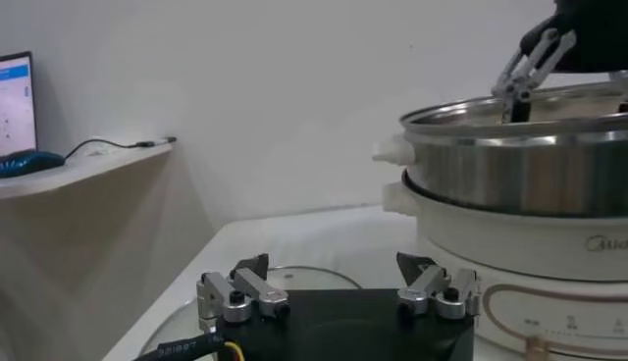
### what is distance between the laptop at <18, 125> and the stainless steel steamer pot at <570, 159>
40.2in

